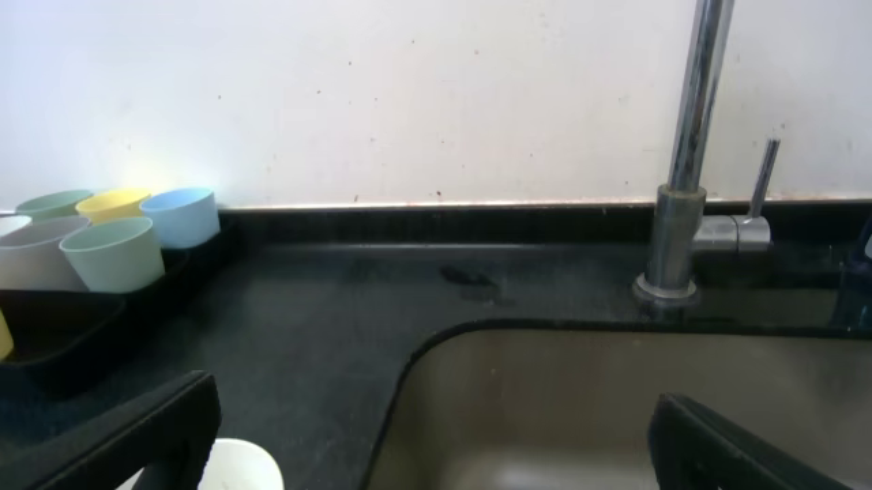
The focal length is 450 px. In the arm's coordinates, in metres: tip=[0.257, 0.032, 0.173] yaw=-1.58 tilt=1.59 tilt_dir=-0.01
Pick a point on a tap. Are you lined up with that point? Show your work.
Tap: pixel (681, 177)
Spot straight below the gripper: below the picture
Offset right in the picture ≈ 0.184 m
Offset up in the picture ≈ 0.266 m
Picture right, in the arm's axes = (cos(yaw), sin(yaw)) = (cos(-1.58), sin(-1.58)) = (-0.009, -1.000)
Picture up, in the arm's axes = (-sin(yaw), cos(yaw)) = (1.000, -0.009)
Move = offset right × picture right + offset up × picture up = 0.184 × (-0.009, -1.000) + 0.266 × (1.000, -0.009) = (0.264, -0.186) m
Target = tip + move = (0.257, 0.032) + (0.264, -0.186) = (0.521, -0.154) m
Length of the move = √(0.264² + (-0.186)²) = 0.323 m
Lined up (within 0.02 m)? 0.323 ≥ 0.02, so no
